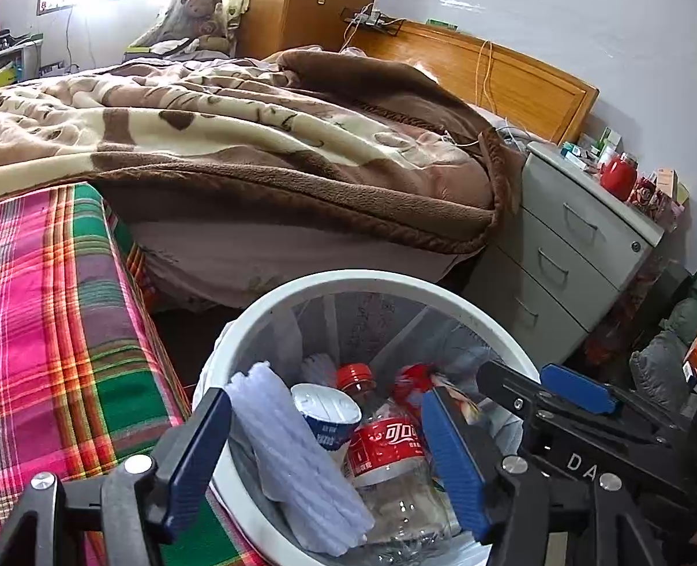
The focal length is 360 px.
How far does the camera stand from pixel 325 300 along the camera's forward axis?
10.79 inches

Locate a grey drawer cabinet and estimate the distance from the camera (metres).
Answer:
[573, 244], 0.710 metres

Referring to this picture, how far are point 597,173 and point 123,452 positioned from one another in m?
0.97

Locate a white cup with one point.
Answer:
(328, 415)

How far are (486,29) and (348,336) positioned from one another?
1.53 metres

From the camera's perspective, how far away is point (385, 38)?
1485mm

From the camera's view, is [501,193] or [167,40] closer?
[501,193]

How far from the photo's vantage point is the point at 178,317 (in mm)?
493

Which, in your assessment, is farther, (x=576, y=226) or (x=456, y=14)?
(x=456, y=14)

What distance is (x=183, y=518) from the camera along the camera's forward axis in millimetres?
60

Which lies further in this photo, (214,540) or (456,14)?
(456,14)

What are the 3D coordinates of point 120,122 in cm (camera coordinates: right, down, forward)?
(-43.9, -32.5, 54.2)

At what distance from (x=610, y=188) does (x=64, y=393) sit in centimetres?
93.7

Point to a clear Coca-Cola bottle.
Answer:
(388, 446)

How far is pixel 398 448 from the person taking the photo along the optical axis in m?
0.21

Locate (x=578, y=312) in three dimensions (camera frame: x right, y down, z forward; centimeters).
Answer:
(56.1, 6.3, 73.3)

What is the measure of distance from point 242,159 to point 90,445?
48.0 cm

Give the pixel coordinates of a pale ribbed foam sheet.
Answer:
(296,458)

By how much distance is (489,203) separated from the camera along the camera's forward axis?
2.395 feet

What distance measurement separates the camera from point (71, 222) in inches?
9.70

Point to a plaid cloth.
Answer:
(13, 366)

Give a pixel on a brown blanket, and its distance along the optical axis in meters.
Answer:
(227, 135), 0.547 meters

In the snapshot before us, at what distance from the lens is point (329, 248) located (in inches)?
21.62
